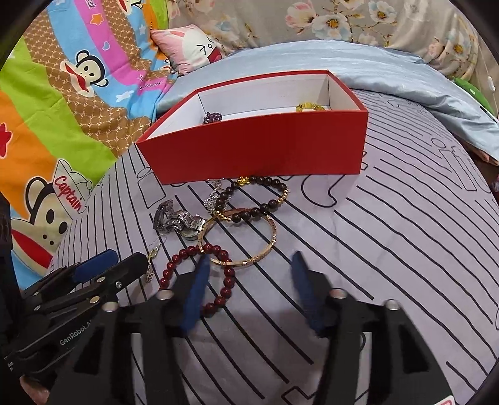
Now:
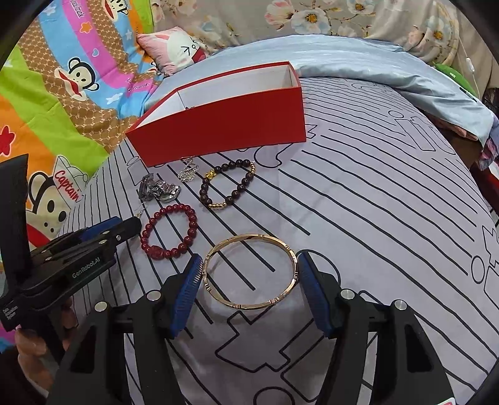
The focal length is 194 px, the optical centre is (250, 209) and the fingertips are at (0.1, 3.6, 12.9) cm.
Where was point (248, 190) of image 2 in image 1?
[300, 236]
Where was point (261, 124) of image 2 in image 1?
[313, 149]
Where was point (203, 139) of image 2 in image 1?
[235, 159]
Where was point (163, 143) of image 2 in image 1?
[185, 159]
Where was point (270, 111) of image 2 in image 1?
[327, 136]
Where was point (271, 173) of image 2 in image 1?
[325, 214]
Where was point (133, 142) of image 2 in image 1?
[144, 154]
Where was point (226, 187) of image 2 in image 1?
[270, 229]
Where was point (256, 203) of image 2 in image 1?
[311, 256]
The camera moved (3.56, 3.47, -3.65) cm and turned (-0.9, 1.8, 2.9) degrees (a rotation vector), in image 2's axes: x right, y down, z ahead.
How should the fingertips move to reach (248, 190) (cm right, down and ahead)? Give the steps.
In image 1: (300, 236)
Lens distortion: small
Without the rotation = (300, 236) rotated by (0.9, -1.8, -2.9) degrees = (295, 230)
Disparity in x = 295 − 248 = 47 px
Pixels from centre = 295 − 250 = 45 px
Depth = (focal length × move right − pixels from centre × move ahead) / disparity = (194 × 3.56 − 45 × (-3.65)) / 47 = (690.64 − (-164.25)) / 47 = 854.89 / 47 = 18.2 cm
Right of the camera = (x − centre x) × depth / focal length = (248 − 250) × 18.2 / 194 = -0.2 cm
Down from the camera = (y − centre y) × depth / focal length = (190 − 209) × 18.2 / 194 = -1.8 cm
Offset = (right, down, depth) − fingertips = (-0.2, -1.8, 18.2) − (0.1, 3.6, 12.9) = (-0.3, -5.4, 5.3) cm
Would closing now pinch that exact spot? no
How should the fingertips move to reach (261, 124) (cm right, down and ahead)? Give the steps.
In image 1: (313, 149)
Lens distortion: too large to triangulate
Depth by eye ≈ 19.1 cm
Right of the camera ≈ 1.1 cm
Down from the camera ≈ -9.1 cm
Offset = (right, down, depth) − fingertips = (1.1, -9.1, 19.1) − (0.1, 3.6, 12.9) = (1.0, -12.7, 6.2) cm
Would closing now pinch that exact spot? no
